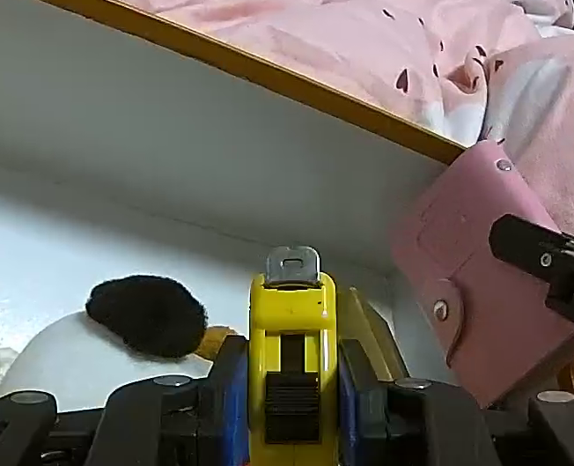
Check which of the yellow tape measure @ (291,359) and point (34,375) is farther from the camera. point (34,375)
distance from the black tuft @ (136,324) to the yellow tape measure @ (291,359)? about 0.070 m
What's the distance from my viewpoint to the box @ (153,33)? about 0.237 m
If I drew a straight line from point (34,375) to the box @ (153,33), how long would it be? about 0.132 m
